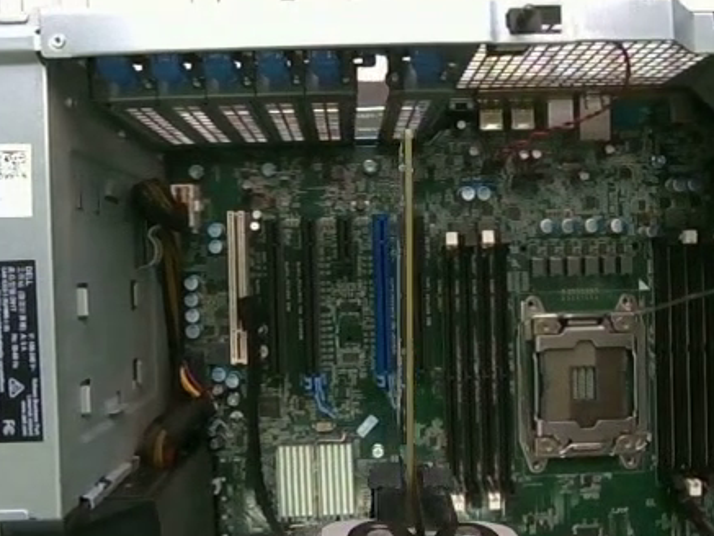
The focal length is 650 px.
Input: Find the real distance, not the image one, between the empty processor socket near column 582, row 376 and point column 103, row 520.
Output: The Euclidean distance from the empty processor socket near column 582, row 376 to point column 103, row 520 measures 10.5 in.
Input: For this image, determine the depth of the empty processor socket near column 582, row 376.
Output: From where the picture was taken, the empty processor socket near column 582, row 376 is about 14.8 in away.
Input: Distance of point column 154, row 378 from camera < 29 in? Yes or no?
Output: Yes.
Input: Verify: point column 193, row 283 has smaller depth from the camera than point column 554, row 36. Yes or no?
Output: No.
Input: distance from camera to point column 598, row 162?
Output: The estimated depth of point column 598, row 162 from the camera is 15.0 in.
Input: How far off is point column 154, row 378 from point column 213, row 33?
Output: Measured in 3D, the distance from point column 213, row 33 to point column 154, row 378 is 7.7 in.
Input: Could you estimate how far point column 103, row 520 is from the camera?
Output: Seen from the camera, point column 103, row 520 lies at a depth of 9.6 in.
